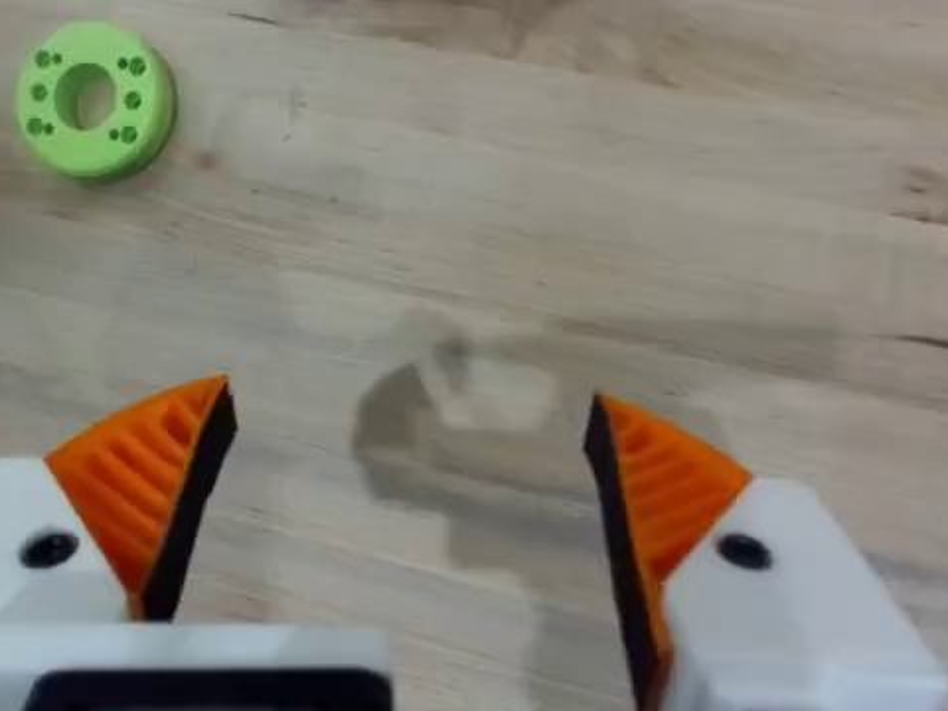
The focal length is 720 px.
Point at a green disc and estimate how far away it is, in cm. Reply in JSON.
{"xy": [89, 52], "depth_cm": 40.7}
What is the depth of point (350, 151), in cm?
40.7
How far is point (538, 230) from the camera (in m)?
0.393
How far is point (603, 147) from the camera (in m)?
0.389
